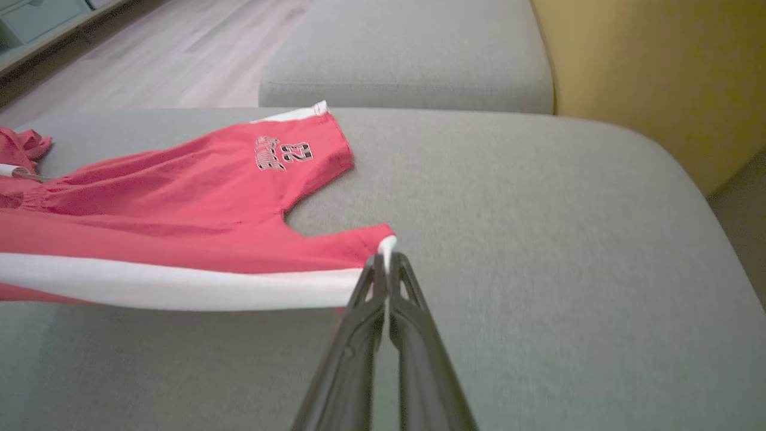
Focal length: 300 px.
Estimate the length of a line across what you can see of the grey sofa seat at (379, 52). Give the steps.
Physical span ≈ 51.0 cm
Endpoints: (278, 50), (546, 57)
Span in the image = √((546 - 278)² + (57 - 50)²) = 268 px
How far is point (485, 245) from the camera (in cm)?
25.5
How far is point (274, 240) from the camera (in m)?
0.24
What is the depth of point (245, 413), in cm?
20.0
